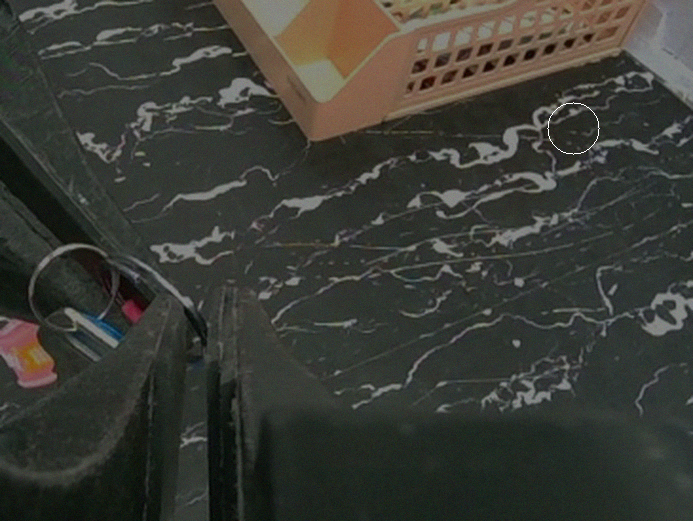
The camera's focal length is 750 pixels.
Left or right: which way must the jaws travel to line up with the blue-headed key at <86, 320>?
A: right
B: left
B

